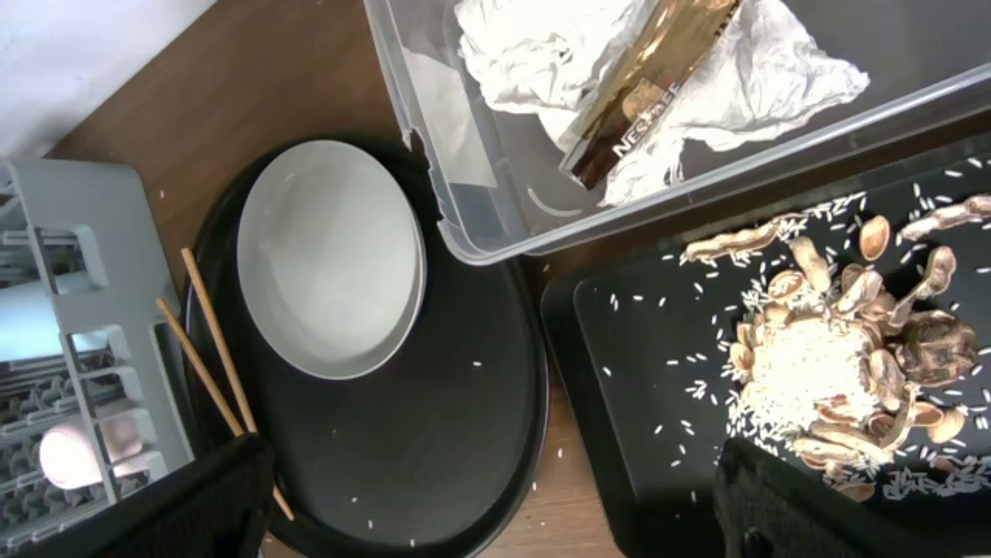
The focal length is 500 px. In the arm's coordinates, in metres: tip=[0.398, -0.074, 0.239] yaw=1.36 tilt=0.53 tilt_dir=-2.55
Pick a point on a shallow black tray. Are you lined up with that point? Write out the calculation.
Shallow black tray: at (624, 340)
Where the gripper would land: (643, 310)
Gap right in the picture ~ -0.012 m
Gap up in the picture ~ -0.020 m
Picture right, in the arm's axes = (cos(yaw), sin(yaw)) = (cos(1.36), sin(1.36)) = (0.209, 0.978)
Picture up, in the arm's axes = (-sin(yaw), cos(yaw)) = (-0.978, 0.209)
Move = gap right * picture right + gap up * picture up = -0.012 * (0.209, 0.978) + (-0.020) * (-0.978, 0.209) = (0.017, -0.016) m
New position = tip + move = (0.398, -0.074) + (0.017, -0.016) = (0.415, -0.090) m
Length of the move = sqrt(0.017**2 + (-0.016)**2) = 0.023 m
Lined up (within 0.02 m)? 0.023 >= 0.02, so no
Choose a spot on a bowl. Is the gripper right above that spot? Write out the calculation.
Bowl: at (332, 264)
Where the gripper would land: (643, 310)
Gap right in the picture ~ -0.248 m
Gap up in the picture ~ 0.024 m
Picture right, in the arm's axes = (cos(yaw), sin(yaw)) = (cos(1.36), sin(1.36)) = (0.209, 0.978)
Picture up, in the arm's axes = (-sin(yaw), cos(yaw)) = (-0.978, 0.209)
Move = gap right * picture right + gap up * picture up = -0.248 * (0.209, 0.978) + 0.024 * (-0.978, 0.209) = (-0.075, -0.238) m
New position = tip + move = (0.398, -0.074) + (-0.075, -0.238) = (0.323, -0.312) m
Length of the move = sqrt((-0.075)**2 + (-0.238)**2) = 0.250 m
Lined up (within 0.02 m)? 0.250 >= 0.02, so no
